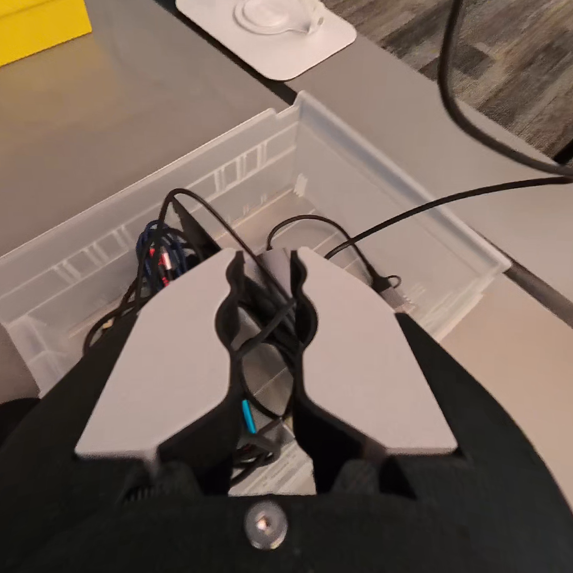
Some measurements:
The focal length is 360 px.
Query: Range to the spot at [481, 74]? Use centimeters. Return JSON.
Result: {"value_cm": 161.8}
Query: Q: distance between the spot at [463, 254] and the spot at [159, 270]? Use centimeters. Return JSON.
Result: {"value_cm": 23.0}
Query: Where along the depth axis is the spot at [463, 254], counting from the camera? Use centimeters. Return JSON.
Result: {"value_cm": 27.2}
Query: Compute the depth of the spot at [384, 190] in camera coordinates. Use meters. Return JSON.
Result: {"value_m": 0.296}
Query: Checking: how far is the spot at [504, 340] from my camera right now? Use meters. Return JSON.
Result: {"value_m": 0.340}
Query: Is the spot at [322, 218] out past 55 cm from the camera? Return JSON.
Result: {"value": false}
